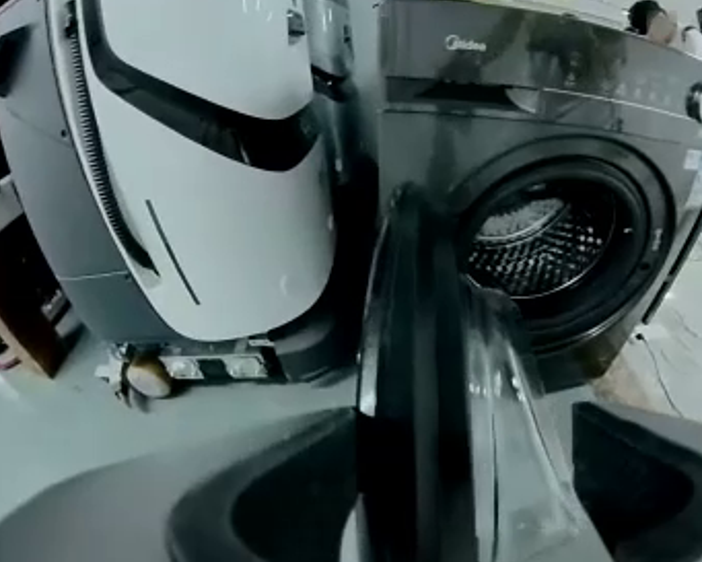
point (x=509, y=149) camera depth: 35.1cm.
point (x=447, y=54) or point (x=208, y=198) in front: Point (x=447, y=54).
estimated 3D distance, point (x=334, y=396) to point (x=579, y=167): 81.7cm.
deeper object, point (x=606, y=264) vs point (x=334, y=396): Point (x=334, y=396).
point (x=606, y=264) to point (x=208, y=198) dist: 78.9cm.
